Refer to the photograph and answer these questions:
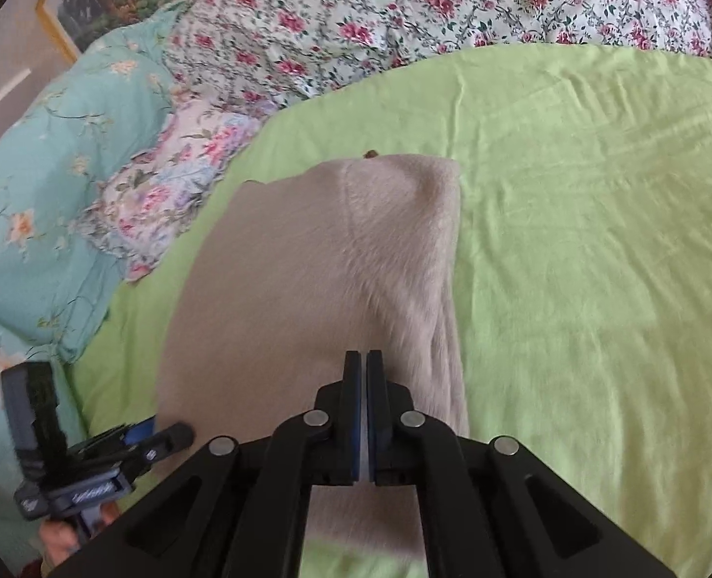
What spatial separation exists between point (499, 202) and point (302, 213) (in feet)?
0.494

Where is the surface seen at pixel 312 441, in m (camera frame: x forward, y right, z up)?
(0.073, -0.012, -0.041)

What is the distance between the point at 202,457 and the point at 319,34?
21.52 inches

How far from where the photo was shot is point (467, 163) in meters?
0.244

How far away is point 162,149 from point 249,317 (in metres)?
0.542

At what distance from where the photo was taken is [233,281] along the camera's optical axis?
0.677ft

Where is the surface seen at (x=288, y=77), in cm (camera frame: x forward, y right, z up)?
(45.8, -12.9, 39.6)

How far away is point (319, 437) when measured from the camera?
74 mm

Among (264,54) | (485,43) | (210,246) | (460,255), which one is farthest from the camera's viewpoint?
(264,54)

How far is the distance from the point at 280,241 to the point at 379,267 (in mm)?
88

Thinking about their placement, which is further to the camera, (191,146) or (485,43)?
(191,146)

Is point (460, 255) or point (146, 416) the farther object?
point (146, 416)

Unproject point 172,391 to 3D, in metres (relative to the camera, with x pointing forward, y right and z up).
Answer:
(0.178, -0.131, -0.073)

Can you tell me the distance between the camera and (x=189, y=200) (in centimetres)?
49.8

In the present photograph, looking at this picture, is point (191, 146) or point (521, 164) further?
point (191, 146)

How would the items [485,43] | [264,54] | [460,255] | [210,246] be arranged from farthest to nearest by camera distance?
[264,54] → [485,43] → [210,246] → [460,255]

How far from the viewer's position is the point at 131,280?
480 millimetres

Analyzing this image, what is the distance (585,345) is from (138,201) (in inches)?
26.18

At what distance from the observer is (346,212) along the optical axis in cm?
19.8

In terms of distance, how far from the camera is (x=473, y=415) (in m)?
0.142

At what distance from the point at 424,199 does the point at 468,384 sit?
0.115 meters

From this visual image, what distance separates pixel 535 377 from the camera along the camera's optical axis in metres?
0.137

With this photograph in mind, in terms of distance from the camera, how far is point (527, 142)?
22.2 cm
